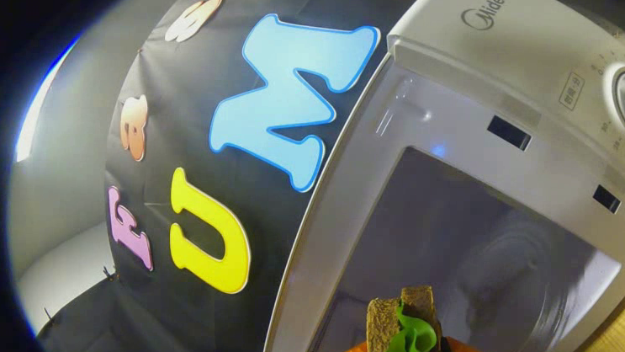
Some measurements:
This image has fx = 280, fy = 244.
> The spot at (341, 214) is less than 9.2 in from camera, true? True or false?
true
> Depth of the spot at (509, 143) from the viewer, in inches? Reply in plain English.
The z-distance from the camera to the spot at (509, 143) is 4.0 in.
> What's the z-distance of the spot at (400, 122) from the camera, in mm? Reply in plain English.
The range from the camera to the spot at (400, 122) is 119 mm.
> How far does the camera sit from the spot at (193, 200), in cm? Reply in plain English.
Along the camera's viewing axis, the spot at (193, 200) is 67.4 cm out.
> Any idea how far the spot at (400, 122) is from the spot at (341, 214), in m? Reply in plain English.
Measured in 3D, the distance from the spot at (400, 122) to the spot at (341, 214) is 0.057 m.
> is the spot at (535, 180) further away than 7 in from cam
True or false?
false
